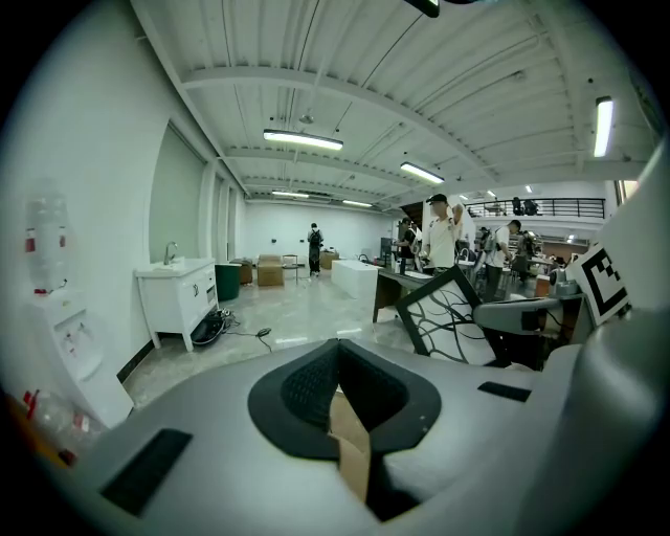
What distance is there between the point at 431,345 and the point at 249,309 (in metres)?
2.630

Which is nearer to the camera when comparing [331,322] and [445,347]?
[445,347]

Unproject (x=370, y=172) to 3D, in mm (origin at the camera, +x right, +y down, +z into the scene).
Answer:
(844, -2242, 3507)

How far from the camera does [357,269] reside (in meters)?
3.101

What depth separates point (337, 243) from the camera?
210.76 inches

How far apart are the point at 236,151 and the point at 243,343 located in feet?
11.334

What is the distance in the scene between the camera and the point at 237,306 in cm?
231.6

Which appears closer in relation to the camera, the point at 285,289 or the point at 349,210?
the point at 285,289

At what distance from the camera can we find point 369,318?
225.8cm

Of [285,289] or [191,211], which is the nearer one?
[191,211]

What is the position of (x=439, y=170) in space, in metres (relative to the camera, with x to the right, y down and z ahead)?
(2.469, -2.242, 3.057)

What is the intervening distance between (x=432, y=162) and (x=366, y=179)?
6.250 feet

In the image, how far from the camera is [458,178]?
9.948ft

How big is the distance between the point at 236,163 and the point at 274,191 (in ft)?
5.392

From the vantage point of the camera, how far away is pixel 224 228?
349.4 cm

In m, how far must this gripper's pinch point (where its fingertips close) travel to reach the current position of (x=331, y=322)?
2.123

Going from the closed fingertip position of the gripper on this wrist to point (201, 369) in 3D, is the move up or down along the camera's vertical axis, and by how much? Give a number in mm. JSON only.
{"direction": "down", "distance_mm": 853}

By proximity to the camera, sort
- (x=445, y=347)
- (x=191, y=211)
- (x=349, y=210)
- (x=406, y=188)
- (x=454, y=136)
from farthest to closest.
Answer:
1. (x=349, y=210)
2. (x=406, y=188)
3. (x=191, y=211)
4. (x=454, y=136)
5. (x=445, y=347)

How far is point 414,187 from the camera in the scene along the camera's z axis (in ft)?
13.251

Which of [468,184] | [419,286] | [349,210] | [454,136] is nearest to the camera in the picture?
[419,286]

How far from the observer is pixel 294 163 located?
299.5 centimetres

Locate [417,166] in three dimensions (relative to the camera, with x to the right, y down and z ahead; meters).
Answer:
(1.616, -1.924, 2.649)

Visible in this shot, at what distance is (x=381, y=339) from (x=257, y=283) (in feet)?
10.624

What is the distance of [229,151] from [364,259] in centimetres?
399.5

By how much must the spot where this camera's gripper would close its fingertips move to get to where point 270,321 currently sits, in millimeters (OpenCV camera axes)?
(-879, 726, 1868)

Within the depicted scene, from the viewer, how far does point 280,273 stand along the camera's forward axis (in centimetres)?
368.9

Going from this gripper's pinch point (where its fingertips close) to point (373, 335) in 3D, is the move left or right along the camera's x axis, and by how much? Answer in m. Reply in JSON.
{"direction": "right", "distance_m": 0.451}
